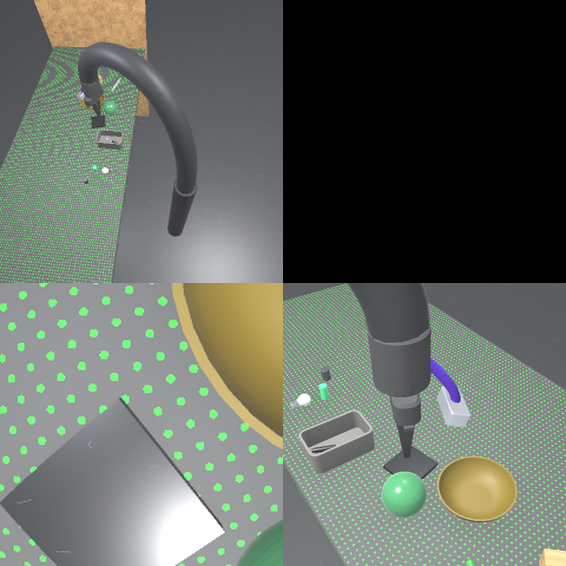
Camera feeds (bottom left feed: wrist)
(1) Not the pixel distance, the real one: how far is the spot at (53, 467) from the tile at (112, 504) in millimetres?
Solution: 26
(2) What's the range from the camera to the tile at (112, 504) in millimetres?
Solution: 130
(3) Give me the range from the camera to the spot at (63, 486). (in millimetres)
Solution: 130
